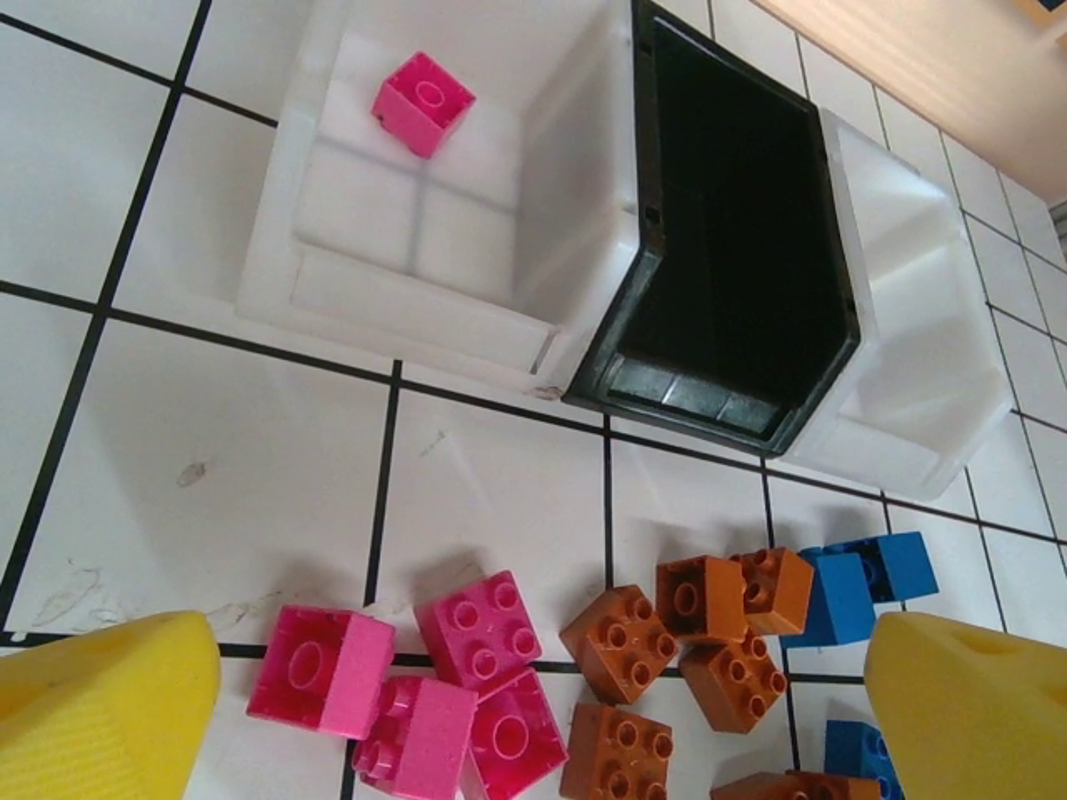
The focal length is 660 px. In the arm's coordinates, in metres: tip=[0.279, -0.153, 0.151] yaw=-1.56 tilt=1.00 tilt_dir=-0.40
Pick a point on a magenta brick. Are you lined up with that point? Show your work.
Magenta brick: pixel (327, 657)
Spot straight below the gripper: (330, 668)
Error right in the picture ≈ 0.000 m
Error up in the picture ≈ 0.003 m
Picture right, in the arm's axes = (cos(yaw), sin(yaw)) = (cos(-1.56), sin(-1.56)) = (0.011, -1.000)
Picture up, in the arm's axes = (-sin(yaw), cos(yaw)) = (1.000, 0.011)
Move = error right · picture right + error up · picture up = 0.000 · (0.011, -1.000) + 0.003 · (1.000, 0.011) = (0.003, 0.000) m
New position = tip + move = (0.279, -0.153) + (0.003, 0.000) = (0.282, -0.153) m
Length of the move = √(0.003² + 0.000²) = 0.003 m
Lined up (within 0.02 m)? 0.003 < 0.02, so yes
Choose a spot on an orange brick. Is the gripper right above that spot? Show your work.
Orange brick: pixel (621, 645)
Spot straight below the gripper: (330, 668)
Error right in the picture ≈ 0.107 m
Error up in the picture ≈ 0.010 m
Picture right, in the arm's axes = (cos(yaw), sin(yaw)) = (cos(-1.56), sin(-1.56)) = (0.011, -1.000)
Picture up, in the arm's axes = (-sin(yaw), cos(yaw)) = (1.000, 0.011)
Move = error right · picture right + error up · picture up = 0.107 · (0.011, -1.000) + 0.010 · (1.000, 0.011) = (0.011, -0.107) m
New position = tip + move = (0.279, -0.153) + (0.011, -0.107) = (0.290, -0.260) m
Length of the move = √(0.011² + (-0.107)²) = 0.108 m
Lined up (within 0.02 m)? 0.108 ≥ 0.02, so no
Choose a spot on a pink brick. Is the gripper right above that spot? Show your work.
Pink brick: pixel (479, 634)
Spot straight below the gripper: (330, 668)
Error right in the picture ≈ 0.052 m
Error up in the picture ≈ 0.012 m
Picture right, in the arm's axes = (cos(yaw), sin(yaw)) = (cos(-1.56), sin(-1.56)) = (0.011, -1.000)
Picture up, in the arm's axes = (-sin(yaw), cos(yaw)) = (1.000, 0.011)
Move = error right · picture right + error up · picture up = 0.052 · (0.011, -1.000) + 0.012 · (1.000, 0.011) = (0.013, -0.052) m
New position = tip + move = (0.279, -0.153) + (0.013, -0.052) = (0.292, -0.205) m
Length of the move = √(0.013² + (-0.052)²) = 0.054 m
Lined up (within 0.02 m)? 0.054 ≥ 0.02, so no
